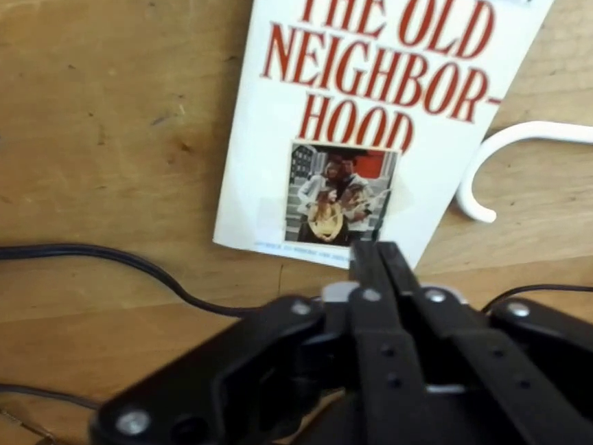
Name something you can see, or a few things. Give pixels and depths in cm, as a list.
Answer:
- book [359, 108]: 21.0 cm

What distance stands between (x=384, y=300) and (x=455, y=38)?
118mm

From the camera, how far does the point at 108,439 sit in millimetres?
79

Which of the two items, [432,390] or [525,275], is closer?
[432,390]

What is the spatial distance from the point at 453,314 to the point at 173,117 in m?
0.160

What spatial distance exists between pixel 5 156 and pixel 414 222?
0.659ft

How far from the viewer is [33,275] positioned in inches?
11.32

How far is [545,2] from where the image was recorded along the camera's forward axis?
186mm

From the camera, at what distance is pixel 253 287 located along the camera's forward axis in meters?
0.297

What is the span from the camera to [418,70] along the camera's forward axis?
0.658 feet

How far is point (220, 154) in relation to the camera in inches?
9.56

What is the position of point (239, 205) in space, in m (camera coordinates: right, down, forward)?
(-0.027, -0.008, 0.239)

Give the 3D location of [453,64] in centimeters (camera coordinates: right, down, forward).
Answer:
(6.1, -6.2, 19.9)

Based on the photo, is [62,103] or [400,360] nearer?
[400,360]

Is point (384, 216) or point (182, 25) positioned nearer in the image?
point (182, 25)

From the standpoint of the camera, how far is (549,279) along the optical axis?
0.302m

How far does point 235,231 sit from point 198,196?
2.9 cm

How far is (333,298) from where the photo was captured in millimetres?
137
